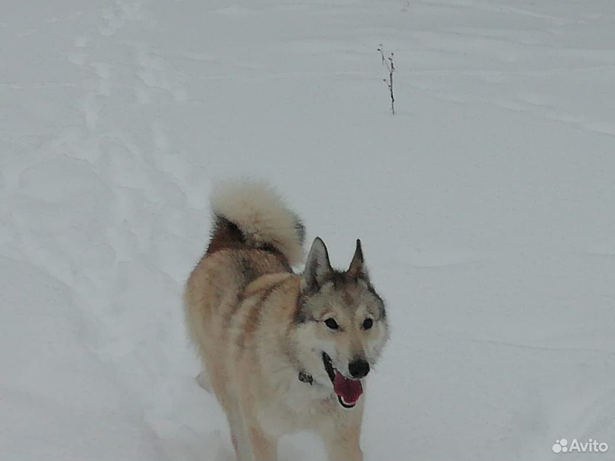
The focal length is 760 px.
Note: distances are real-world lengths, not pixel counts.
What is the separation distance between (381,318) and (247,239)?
38.3 inches

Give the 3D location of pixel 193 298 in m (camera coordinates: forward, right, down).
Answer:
(3.30, -0.50, 0.29)

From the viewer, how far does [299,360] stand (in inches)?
101

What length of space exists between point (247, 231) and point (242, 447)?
92cm

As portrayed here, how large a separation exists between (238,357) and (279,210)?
744mm

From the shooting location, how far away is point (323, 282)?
2.61m

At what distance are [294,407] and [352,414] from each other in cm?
20

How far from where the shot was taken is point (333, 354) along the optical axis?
2.46 meters

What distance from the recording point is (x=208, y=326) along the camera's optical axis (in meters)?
3.15

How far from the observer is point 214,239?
3.49 m

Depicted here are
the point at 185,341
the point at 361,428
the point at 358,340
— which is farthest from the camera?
the point at 185,341

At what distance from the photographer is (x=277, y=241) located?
3.38 meters

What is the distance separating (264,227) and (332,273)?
2.48ft

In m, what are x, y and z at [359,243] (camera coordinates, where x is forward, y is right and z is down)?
(2.72, 0.18, 0.05)

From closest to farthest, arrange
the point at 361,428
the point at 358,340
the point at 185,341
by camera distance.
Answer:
the point at 358,340, the point at 361,428, the point at 185,341

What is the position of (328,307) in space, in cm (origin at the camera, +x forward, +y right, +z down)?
(254, 7, 25)

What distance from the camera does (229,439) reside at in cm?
323

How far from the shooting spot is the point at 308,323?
99.9 inches

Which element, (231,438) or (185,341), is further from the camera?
(185,341)

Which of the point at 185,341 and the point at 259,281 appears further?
the point at 185,341

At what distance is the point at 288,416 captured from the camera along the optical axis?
2.64m

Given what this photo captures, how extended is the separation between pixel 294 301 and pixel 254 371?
0.29m
